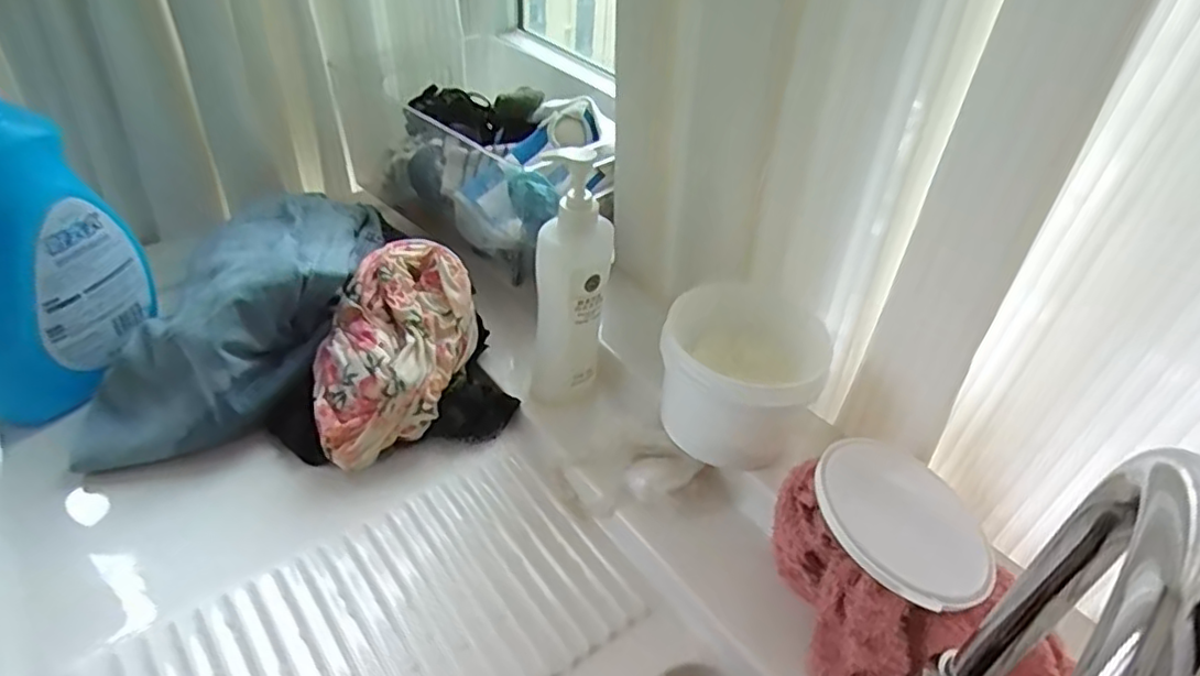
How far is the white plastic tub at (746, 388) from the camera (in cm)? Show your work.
Endpoints: (743, 282), (744, 470)
Physical size ≈ 14.9 cm
Size in the image = √((744 - 743)² + (470 - 282)²) = 188 px
Focal length ≈ 690 px
Distance from the camera = focal length × physical size / size in the image = 690 × 14.9 / 188 = 54.7 cm
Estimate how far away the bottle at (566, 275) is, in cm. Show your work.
Endpoints: (576, 148), (568, 402)
Physical size ≈ 20.7 cm
Size in the image = √((576 - 568)² + (402 - 148)²) = 254 px
Distance from the camera = focal length × physical size / size in the image = 690 × 20.7 / 254 = 56.2 cm
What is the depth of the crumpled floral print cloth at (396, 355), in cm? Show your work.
Endpoints: (451, 250), (331, 462)
Physical size ≈ 21.1 cm
Size in the image = √((451 - 331)² + (462 - 250)²) = 244 px
Distance from the camera = focal length × physical size / size in the image = 690 × 21.1 / 244 = 59.7 cm
